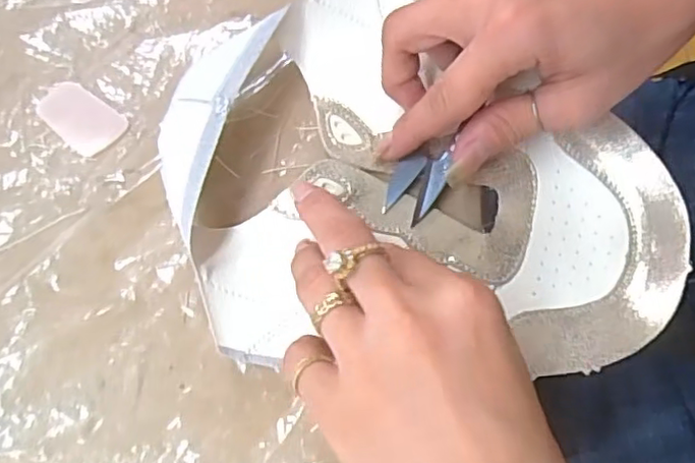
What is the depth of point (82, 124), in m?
0.28
